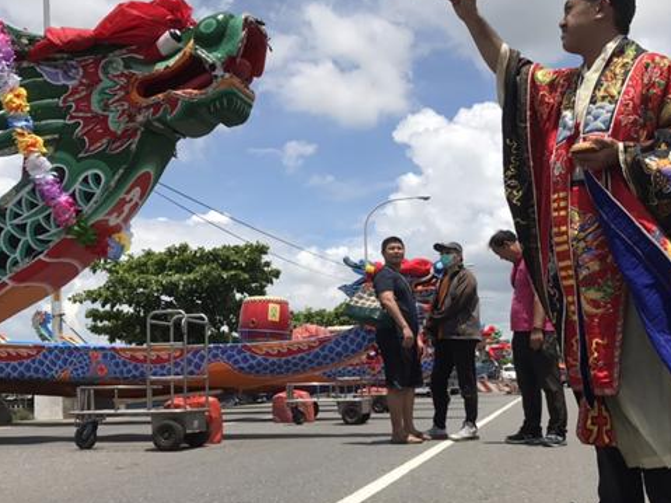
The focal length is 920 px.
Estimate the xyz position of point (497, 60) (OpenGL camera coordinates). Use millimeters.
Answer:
(675, 789, -3846)

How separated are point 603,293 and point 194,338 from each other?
25.1 metres

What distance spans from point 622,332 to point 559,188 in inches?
23.8

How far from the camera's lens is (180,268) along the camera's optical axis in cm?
3987

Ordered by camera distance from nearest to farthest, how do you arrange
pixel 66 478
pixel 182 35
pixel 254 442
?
pixel 182 35
pixel 66 478
pixel 254 442

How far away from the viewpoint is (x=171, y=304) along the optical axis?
39.6 m

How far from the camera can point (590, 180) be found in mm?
3365

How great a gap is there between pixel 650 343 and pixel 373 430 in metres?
8.37

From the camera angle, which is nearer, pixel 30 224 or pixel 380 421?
pixel 30 224

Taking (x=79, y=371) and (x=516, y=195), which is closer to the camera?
(x=516, y=195)

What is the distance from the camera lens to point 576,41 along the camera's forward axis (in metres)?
3.70

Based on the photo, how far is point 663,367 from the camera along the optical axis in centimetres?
328

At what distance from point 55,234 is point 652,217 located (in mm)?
2416

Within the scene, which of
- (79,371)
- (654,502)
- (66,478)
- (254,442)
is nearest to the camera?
(654,502)

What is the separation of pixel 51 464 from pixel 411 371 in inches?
134

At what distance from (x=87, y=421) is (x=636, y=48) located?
7658 mm

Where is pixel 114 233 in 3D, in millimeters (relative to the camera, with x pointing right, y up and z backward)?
(-964, 78, -4047)

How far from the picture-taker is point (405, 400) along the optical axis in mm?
8919

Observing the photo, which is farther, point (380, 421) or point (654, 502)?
point (380, 421)

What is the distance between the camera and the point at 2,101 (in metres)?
4.11

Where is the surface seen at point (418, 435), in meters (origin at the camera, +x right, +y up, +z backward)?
(0.82, -1.82, -9.08)

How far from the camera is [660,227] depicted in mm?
3327

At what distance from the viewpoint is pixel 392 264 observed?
9235mm
